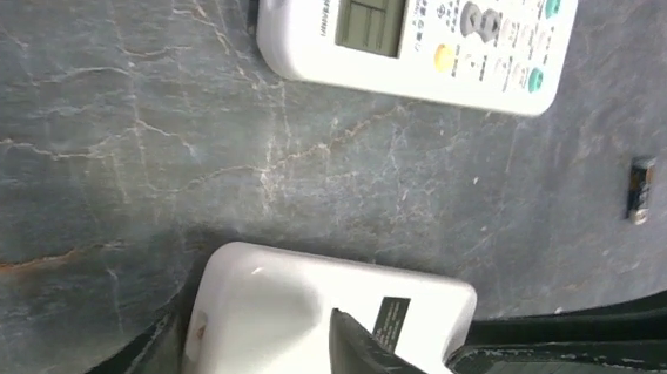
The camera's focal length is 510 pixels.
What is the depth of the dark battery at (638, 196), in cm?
30.8
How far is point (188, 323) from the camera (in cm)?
15.4
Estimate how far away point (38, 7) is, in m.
0.11
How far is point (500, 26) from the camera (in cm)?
16.2
